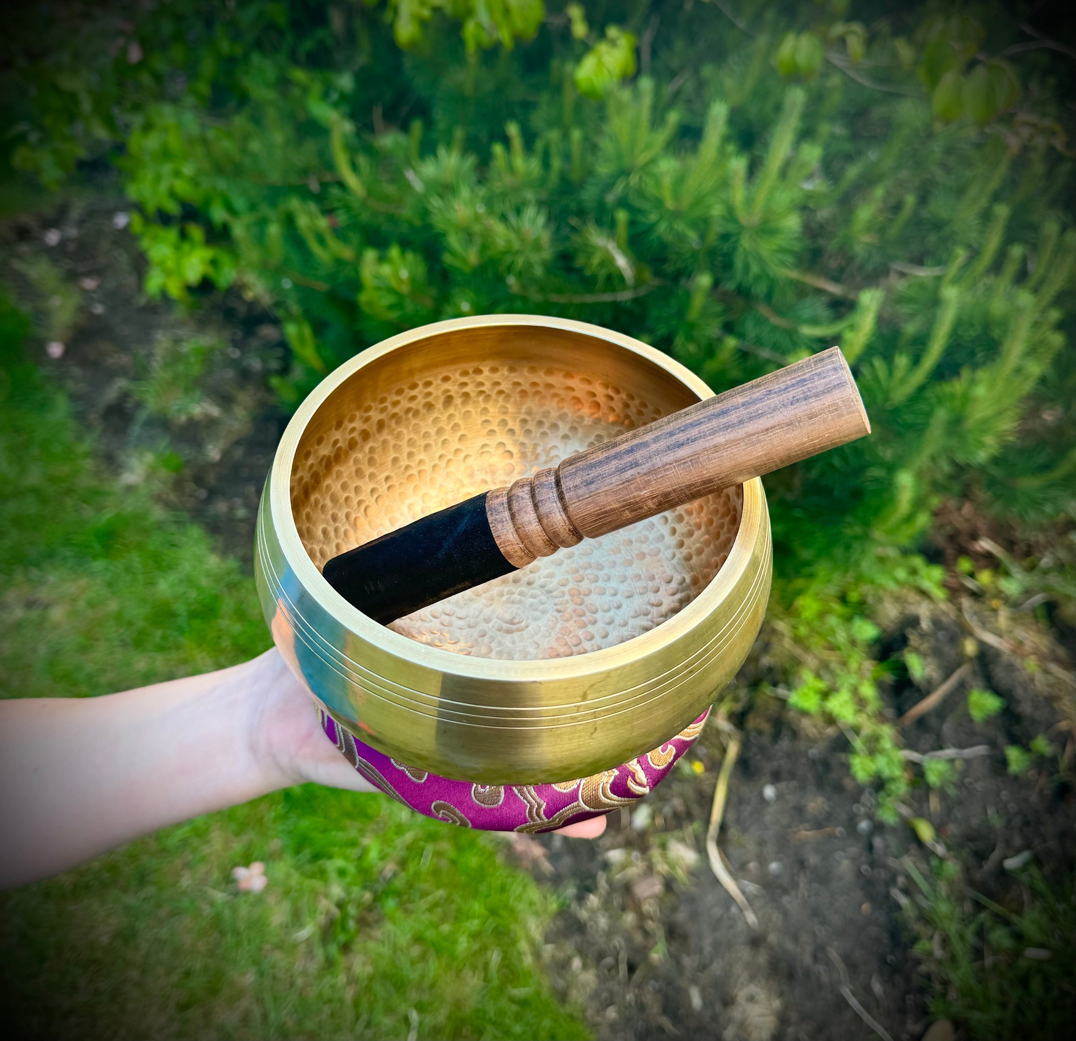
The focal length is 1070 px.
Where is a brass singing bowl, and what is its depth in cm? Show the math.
Position in the image: (539, 620)
Edge pixels: (303, 406), (703, 707)
Size in pixels = √((703 − 303)² + (707 − 406)²) = 501 px
Physical size ≈ 16.7 cm
Distance = focal length × physical size ÷ size in pixels = 1070 × 16.7 ÷ 501 = 35.7 cm
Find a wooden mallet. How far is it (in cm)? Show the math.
Position in the image: (606, 489)
Edge pixels: (339, 592), (856, 390)
Size in pixels = √((856 − 339)² + (592 − 390)²) = 555 px
Physical size ≈ 15.7 cm
Distance = focal length × physical size ÷ size in pixels = 1070 × 15.7 ÷ 555 = 30.3 cm
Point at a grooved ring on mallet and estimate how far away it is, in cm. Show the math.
Position in the image: (506, 529)
Edge pixels: (489, 489), (522, 567)
Size in pixels = √((522 − 489)² + (567 − 489)²) = 85 px
Physical size ≈ 2.5 cm
Distance = focal length × physical size ÷ size in pixels = 1070 × 2.5 ÷ 85 = 31.5 cm
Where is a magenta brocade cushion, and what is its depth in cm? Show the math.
Position in the image: (514, 796)
Edge pixels: (350, 760), (653, 786)
Size in pixels = √((653 − 350)² + (786 − 760)²) = 304 px
Physical size ≈ 9.7 cm
Distance = focal length × physical size ÷ size in pixels = 1070 × 9.7 ÷ 304 = 34.1 cm
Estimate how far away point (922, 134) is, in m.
0.526
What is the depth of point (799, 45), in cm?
45.1
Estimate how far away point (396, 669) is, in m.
0.286
